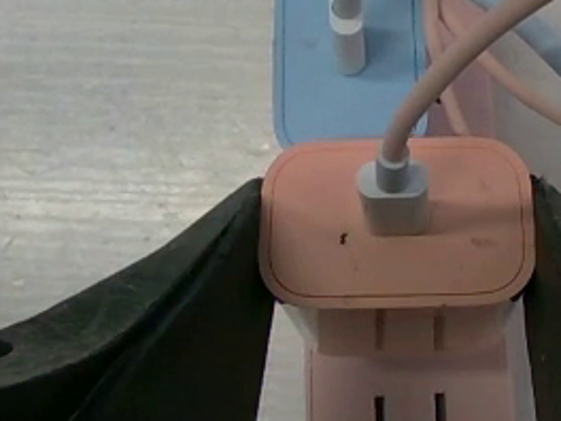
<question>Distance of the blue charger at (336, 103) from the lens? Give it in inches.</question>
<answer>About 5.8 in from the camera.</answer>
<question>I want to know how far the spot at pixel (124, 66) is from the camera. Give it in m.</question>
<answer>It's 0.231 m away.</answer>
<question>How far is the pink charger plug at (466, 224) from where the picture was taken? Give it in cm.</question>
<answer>I'd estimate 12.6 cm.</answer>
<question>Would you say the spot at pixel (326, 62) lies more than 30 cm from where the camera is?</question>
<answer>No.</answer>
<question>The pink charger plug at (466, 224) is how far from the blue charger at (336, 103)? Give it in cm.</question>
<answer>Looks like 3.5 cm.</answer>
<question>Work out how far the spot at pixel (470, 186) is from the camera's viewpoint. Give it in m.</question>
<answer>The depth is 0.126 m.</answer>
